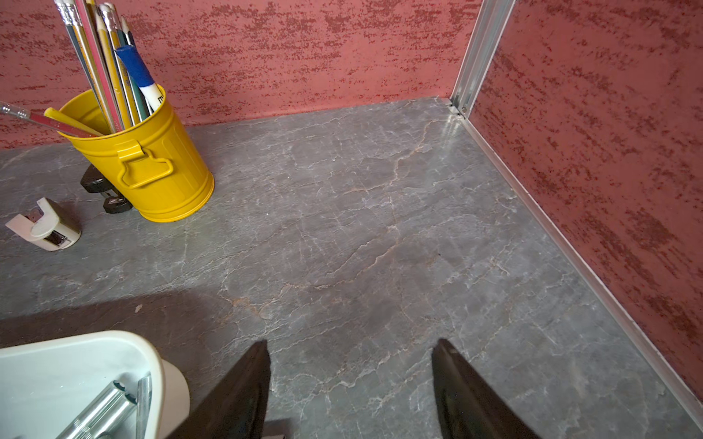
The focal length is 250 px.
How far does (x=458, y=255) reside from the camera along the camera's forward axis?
0.274 metres

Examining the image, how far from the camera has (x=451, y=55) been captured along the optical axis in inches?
17.30

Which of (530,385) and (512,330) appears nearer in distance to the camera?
(530,385)

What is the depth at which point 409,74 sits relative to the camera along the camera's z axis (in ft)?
1.473

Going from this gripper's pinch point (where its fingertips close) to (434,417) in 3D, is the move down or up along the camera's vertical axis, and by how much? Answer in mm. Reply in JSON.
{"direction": "down", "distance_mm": 98}

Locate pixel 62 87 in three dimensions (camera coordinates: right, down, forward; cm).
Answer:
(-40.9, -17.0, 35.2)

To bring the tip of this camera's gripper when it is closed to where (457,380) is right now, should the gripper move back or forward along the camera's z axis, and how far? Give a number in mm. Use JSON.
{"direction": "back", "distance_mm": 22}

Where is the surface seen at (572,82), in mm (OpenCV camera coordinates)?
(282, -155, 307)

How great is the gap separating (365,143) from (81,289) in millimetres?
371

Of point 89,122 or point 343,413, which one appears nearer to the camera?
point 343,413

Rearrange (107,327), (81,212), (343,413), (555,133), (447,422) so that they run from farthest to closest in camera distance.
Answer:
(555,133), (81,212), (107,327), (343,413), (447,422)

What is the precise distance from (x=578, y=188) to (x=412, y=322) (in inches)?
11.10

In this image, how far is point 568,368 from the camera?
21.3 centimetres

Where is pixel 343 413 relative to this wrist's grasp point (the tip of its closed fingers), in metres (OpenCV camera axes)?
(-0.003, 0.096, 0.100)

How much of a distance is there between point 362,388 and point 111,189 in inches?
13.66

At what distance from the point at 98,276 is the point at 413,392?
1.078 ft

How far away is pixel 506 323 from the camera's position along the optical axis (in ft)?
0.769

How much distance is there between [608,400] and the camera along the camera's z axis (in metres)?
0.201

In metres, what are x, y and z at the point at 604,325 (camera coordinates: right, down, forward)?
(0.244, 0.098, 0.233)

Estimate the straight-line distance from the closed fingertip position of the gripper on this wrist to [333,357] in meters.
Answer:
0.139

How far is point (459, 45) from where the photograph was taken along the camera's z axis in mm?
431

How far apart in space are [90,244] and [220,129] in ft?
0.720

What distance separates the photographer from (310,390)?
0.204m

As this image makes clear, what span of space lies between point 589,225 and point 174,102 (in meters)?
0.620

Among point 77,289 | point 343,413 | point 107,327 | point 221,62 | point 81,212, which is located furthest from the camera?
point 221,62

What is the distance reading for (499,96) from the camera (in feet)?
1.381

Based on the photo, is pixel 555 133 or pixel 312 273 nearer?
pixel 312 273
